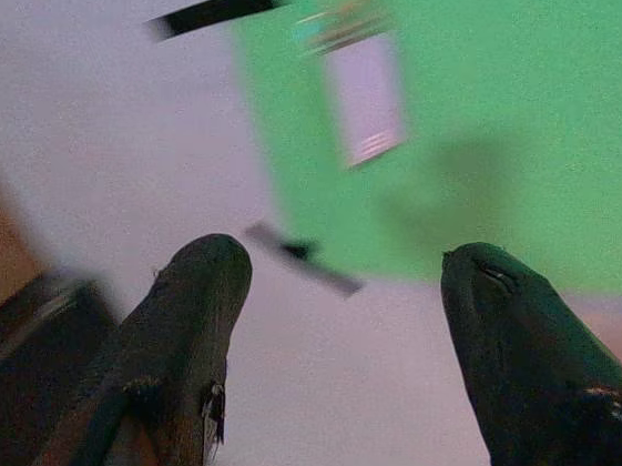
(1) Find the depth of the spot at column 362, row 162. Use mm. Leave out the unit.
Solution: 347
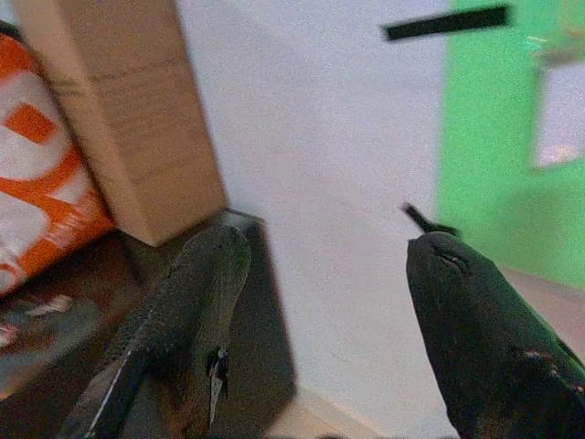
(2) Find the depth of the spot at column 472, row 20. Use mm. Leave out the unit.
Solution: 317
